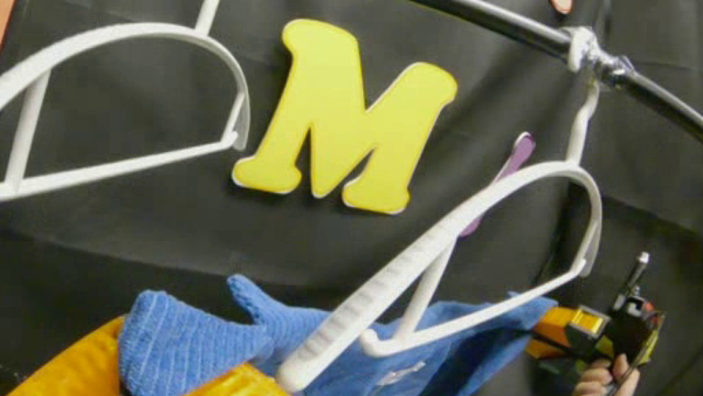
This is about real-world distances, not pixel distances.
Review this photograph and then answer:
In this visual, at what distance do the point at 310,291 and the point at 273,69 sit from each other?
0.415m

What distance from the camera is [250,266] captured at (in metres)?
0.656

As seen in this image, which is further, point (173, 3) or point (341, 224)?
point (341, 224)

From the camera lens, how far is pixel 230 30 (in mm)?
508

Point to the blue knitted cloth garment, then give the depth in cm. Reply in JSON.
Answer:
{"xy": [188, 340], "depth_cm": 11.5}

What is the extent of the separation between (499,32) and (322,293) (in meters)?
0.606

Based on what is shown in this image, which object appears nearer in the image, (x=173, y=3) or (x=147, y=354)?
(x=147, y=354)

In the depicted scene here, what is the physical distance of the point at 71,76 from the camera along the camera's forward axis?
419 mm

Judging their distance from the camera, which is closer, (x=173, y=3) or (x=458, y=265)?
(x=173, y=3)

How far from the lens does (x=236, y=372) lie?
0.108m

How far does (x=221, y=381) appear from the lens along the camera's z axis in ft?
0.333

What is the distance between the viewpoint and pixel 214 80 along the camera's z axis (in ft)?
1.709

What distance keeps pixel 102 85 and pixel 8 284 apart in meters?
0.362

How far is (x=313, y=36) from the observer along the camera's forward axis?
562 millimetres

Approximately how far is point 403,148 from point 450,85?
0.144m

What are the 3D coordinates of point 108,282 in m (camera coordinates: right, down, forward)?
(-0.331, 0.151, 0.550)

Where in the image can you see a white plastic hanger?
[466,271]

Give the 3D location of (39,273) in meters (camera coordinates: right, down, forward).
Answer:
(-0.416, 0.140, 0.492)

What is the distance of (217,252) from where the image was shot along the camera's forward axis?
61.7 cm
